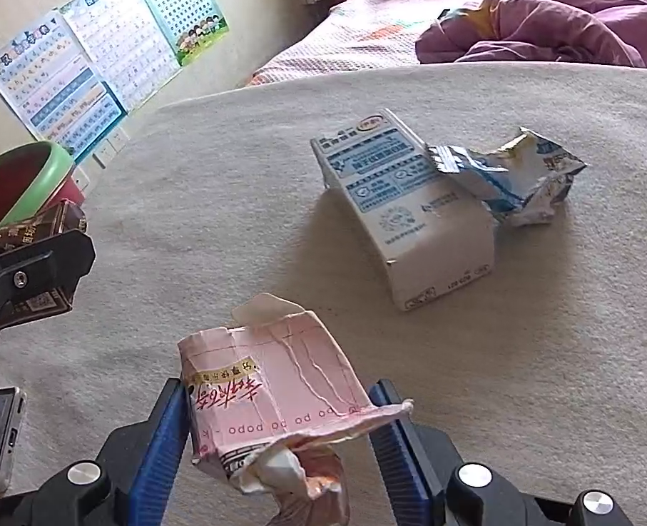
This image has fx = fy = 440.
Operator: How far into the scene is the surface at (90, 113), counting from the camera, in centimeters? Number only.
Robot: 149.2
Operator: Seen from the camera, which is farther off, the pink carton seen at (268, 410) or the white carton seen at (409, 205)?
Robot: white carton
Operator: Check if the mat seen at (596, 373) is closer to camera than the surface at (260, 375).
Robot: no
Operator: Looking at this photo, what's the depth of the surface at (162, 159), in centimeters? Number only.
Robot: 36.2
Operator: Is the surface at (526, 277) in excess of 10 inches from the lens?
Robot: no
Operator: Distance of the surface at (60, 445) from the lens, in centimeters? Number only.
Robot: 20.0
